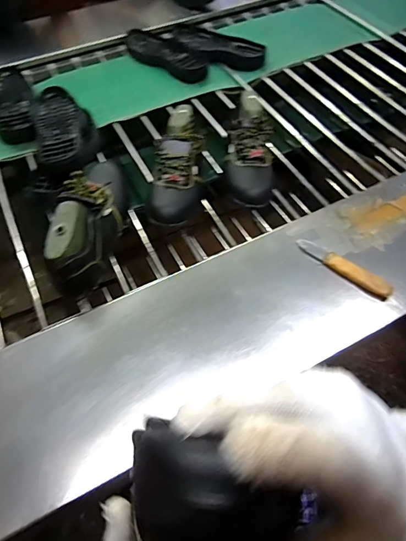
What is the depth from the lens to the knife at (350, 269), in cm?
63.5
